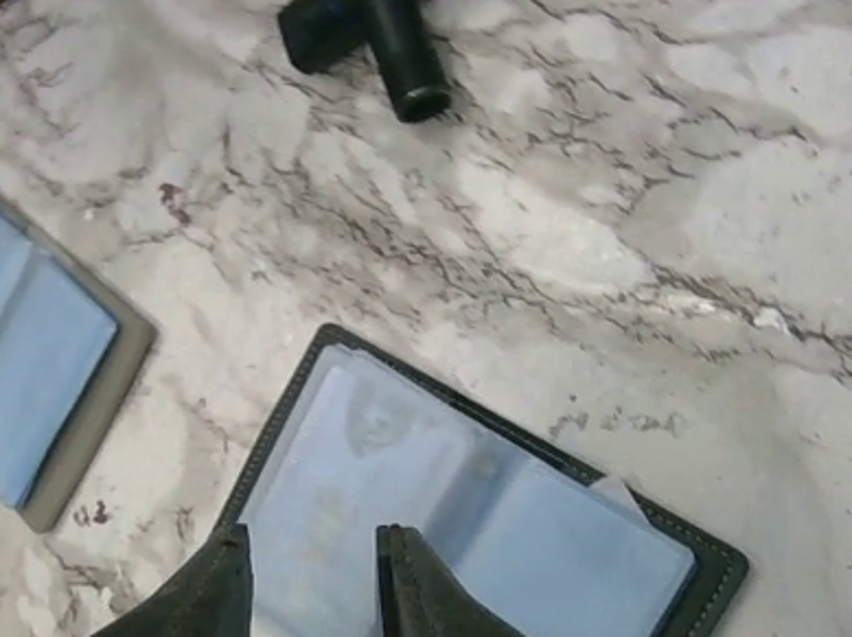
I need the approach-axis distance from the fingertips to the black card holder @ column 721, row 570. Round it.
About 4cm, forward only.
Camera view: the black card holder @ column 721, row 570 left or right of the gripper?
Right!
